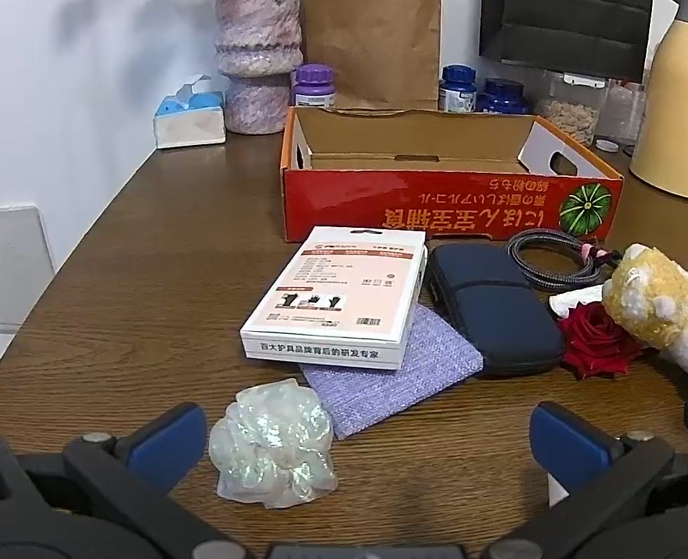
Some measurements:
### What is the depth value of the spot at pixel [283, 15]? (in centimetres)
64.6

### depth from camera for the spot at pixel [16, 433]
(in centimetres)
25.8

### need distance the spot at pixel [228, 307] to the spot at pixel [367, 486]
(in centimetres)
18.2

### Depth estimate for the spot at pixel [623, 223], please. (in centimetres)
51.7

